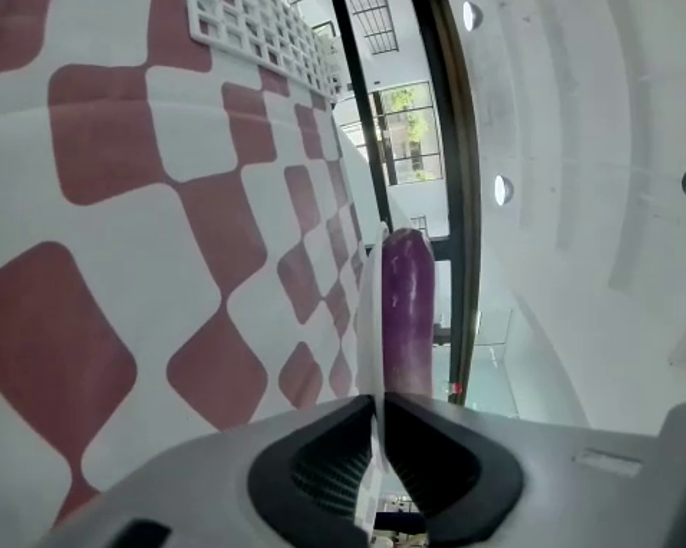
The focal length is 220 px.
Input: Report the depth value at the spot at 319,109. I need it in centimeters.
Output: Roughly 34.8 centimeters.
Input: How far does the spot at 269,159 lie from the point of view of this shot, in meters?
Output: Roughly 0.228 meters.
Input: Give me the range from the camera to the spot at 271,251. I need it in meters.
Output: Roughly 0.225 meters.
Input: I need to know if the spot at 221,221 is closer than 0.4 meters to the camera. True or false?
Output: True.
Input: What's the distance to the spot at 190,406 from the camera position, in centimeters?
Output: Roughly 11.7 centimeters.
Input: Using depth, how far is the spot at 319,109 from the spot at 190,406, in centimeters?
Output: Roughly 45.2 centimeters.
